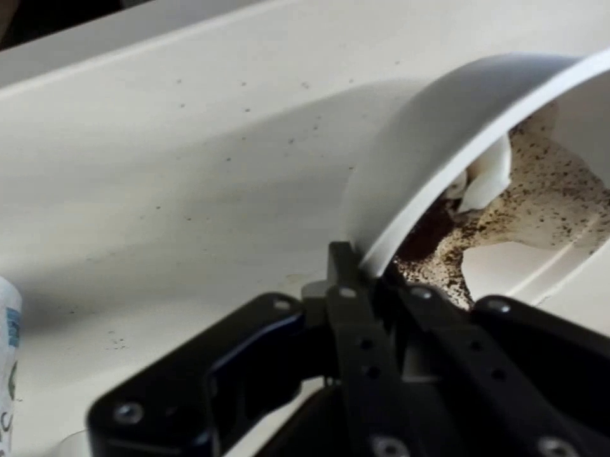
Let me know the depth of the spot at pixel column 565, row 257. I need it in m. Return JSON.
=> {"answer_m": 0.218}
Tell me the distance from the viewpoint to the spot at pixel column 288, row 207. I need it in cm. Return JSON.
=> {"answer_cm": 25.3}
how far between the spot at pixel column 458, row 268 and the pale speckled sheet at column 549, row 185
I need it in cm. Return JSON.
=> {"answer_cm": 5.3}
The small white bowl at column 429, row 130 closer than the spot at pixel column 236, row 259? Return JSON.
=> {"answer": true}
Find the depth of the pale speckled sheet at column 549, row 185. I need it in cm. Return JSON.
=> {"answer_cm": 21.2}
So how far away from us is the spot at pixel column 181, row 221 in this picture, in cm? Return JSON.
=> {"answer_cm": 24.1}
